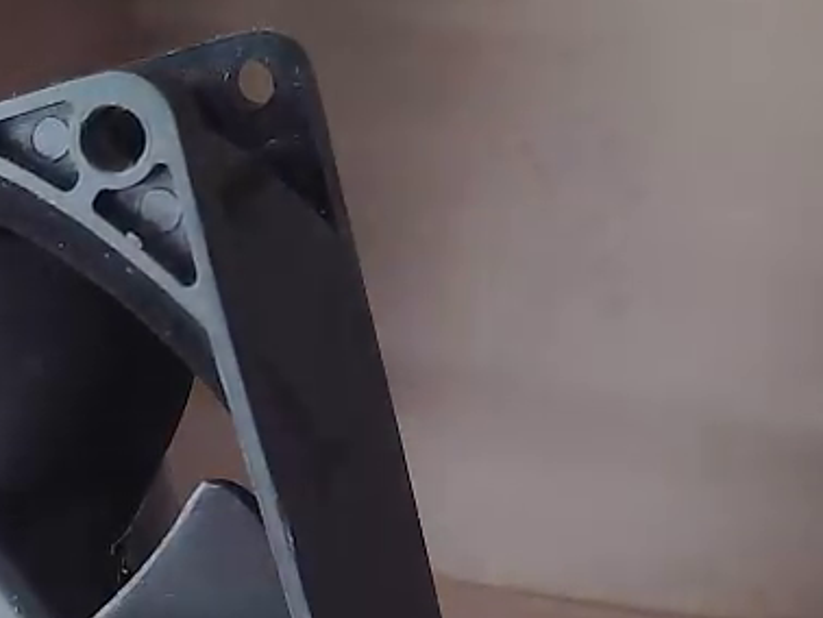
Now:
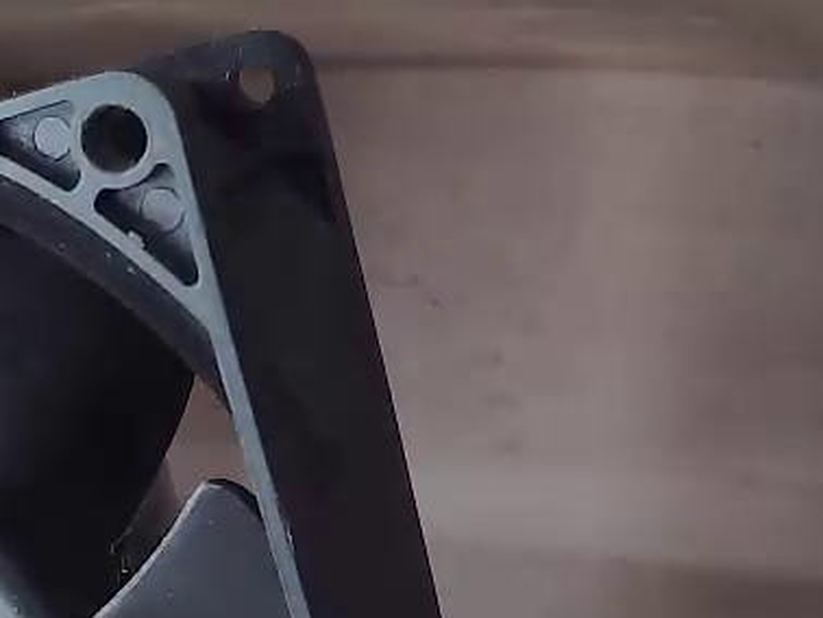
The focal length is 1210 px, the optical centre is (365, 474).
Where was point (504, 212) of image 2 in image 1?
[599, 85]
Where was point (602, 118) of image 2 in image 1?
[690, 3]
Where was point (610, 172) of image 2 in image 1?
[698, 51]
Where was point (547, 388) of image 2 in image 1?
[641, 248]
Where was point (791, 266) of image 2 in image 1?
out of view
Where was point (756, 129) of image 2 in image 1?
out of view
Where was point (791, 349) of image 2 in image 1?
out of view
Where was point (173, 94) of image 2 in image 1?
on the gripper
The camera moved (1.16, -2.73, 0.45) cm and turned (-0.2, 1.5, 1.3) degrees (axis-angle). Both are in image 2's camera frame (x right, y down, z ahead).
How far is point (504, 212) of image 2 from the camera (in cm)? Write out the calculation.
Match in image 1: (599, 85)
Lens distortion: too large to triangulate
Depth by eye ≈ 19.9 cm
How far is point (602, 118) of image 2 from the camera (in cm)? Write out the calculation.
Match in image 1: (690, 3)
Lens distortion: too large to triangulate
Depth by eye ≈ 19.1 cm
